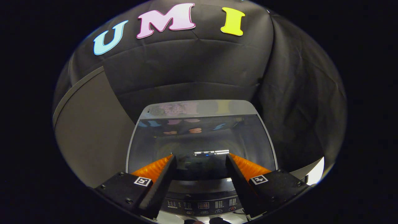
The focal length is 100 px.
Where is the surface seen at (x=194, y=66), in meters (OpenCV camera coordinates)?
(-0.045, -0.360, 0.576)

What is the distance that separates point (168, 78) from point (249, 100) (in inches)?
29.05

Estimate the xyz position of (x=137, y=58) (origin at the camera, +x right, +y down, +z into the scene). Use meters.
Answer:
(-0.395, -0.415, 0.441)

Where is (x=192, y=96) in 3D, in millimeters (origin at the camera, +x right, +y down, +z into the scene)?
(-60, -176, 759)

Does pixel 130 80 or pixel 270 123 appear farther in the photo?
pixel 270 123

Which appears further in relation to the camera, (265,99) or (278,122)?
(265,99)

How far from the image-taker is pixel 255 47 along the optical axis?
46.8cm

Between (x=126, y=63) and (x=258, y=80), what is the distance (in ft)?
3.292

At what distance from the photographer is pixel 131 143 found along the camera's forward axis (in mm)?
195

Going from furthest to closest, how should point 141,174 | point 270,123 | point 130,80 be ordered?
point 270,123
point 130,80
point 141,174

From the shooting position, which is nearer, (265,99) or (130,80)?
(130,80)

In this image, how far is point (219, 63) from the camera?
1.894 ft

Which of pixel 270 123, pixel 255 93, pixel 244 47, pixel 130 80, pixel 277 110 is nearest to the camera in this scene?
pixel 244 47

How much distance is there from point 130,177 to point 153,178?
0.087ft

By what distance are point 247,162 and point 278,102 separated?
0.738 metres

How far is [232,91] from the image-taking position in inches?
30.70

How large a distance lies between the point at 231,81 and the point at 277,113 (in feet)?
1.513

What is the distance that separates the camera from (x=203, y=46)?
473 mm

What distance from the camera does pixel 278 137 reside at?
2.090ft

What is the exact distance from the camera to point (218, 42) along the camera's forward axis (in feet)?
1.485

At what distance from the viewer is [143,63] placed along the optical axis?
481mm

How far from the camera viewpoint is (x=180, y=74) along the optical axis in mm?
602

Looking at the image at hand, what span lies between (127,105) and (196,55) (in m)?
0.708
